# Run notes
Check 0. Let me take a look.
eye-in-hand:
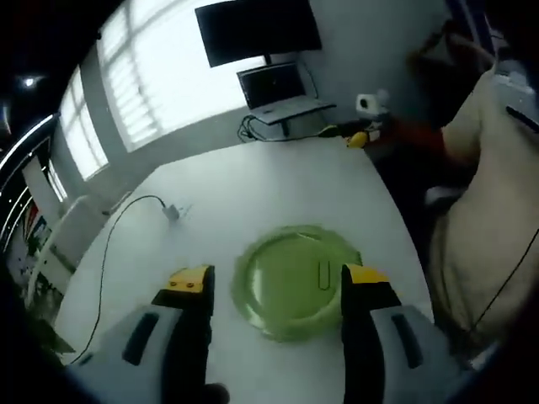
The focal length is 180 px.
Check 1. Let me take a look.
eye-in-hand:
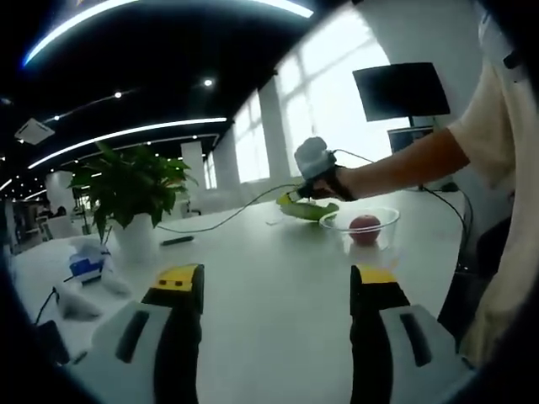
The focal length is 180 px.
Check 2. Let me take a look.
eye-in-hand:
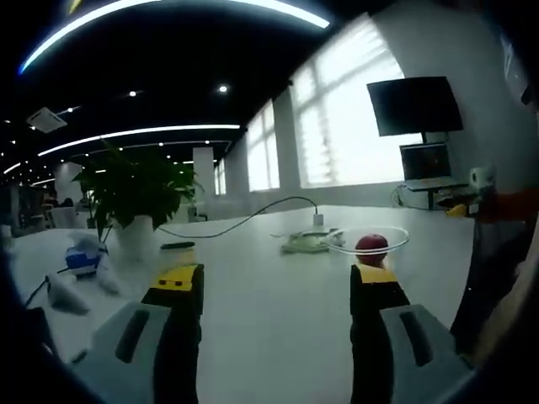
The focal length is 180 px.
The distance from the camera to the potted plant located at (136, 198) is 304 millimetres.
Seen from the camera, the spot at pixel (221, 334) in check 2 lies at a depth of 154 millimetres.
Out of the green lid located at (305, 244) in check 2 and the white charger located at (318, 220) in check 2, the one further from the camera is the white charger.
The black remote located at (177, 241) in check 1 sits 499 millimetres from the camera.
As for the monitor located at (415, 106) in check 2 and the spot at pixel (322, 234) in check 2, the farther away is the monitor located at (415, 106) in check 2.
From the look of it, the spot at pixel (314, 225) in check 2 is 735 millimetres from the camera.
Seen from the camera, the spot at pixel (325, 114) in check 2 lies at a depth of 1941 millimetres.
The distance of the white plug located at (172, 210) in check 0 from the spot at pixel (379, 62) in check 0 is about 1329 millimetres.
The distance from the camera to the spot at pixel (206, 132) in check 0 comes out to 1313 millimetres.
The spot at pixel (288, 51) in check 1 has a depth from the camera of 2051 millimetres.
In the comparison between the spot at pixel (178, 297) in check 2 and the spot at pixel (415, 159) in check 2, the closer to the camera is the spot at pixel (178, 297) in check 2.
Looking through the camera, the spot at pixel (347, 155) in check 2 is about 1728 millimetres away.
